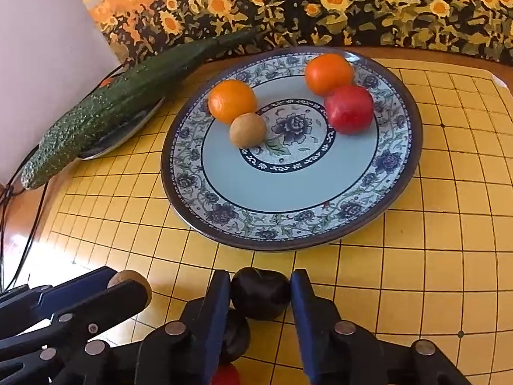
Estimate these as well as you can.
> If both were moved onto an empty tray, which would take up less of its surface, the blue patterned plate at <303, 189> or the small tan fruit at <247, 130>?
The small tan fruit
> The blue patterned plate at <303, 189> is bigger than the small tan fruit at <247, 130> in real life: false or true?
True
